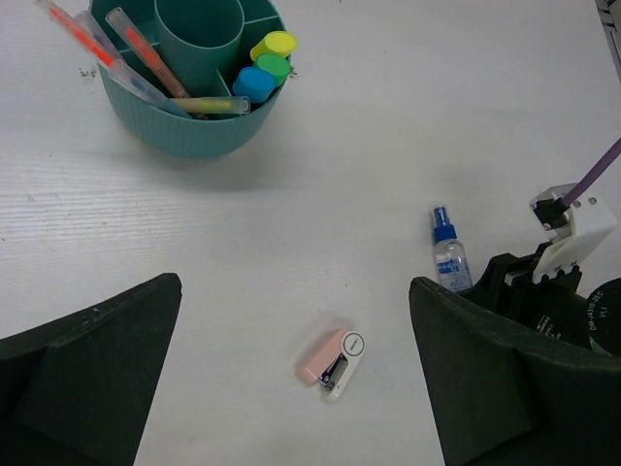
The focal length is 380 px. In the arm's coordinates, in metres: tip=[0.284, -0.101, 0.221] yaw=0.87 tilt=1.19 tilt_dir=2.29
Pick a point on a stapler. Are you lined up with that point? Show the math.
Stapler: at (331, 364)
Spot straight below the gripper: (215, 317)
Offset right in the picture ≈ 0.102 m
Offset up in the picture ≈ -0.039 m
Picture right, in the arm's axes = (cos(yaw), sin(yaw)) = (cos(0.87), sin(0.87)) = (0.645, 0.764)
Picture up, in the arm's axes = (-sin(yaw), cos(yaw)) = (-0.764, 0.645)
Move = offset right × picture right + offset up × picture up = 0.102 × (0.645, 0.764) + (-0.039) × (-0.764, 0.645) = (0.096, 0.053) m
Target = tip + move = (0.284, -0.101) + (0.096, 0.053) = (0.380, -0.048) m
Length of the move = √(0.096² + 0.053²) = 0.110 m
Lined up (within 0.02 m)? 0.110 ≥ 0.02, so no
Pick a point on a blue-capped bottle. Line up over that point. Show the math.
Blue-capped bottle: at (449, 251)
Spot straight below the gripper: (215, 317)
Offset right in the picture ≈ 0.246 m
Offset up in the picture ≈ 0.078 m
Picture right, in the arm's axes = (cos(yaw), sin(yaw)) = (cos(0.87), sin(0.87)) = (0.645, 0.764)
Picture up, in the arm's axes = (-sin(yaw), cos(yaw)) = (-0.764, 0.645)
Move = offset right × picture right + offset up × picture up = 0.246 × (0.645, 0.764) + 0.078 × (-0.764, 0.645) = (0.099, 0.238) m
Target = tip + move = (0.284, -0.101) + (0.099, 0.238) = (0.383, 0.137) m
Length of the move = √(0.099² + 0.238²) = 0.258 m
Already lined up (within 0.02 m)? 0.258 ≥ 0.02, so no
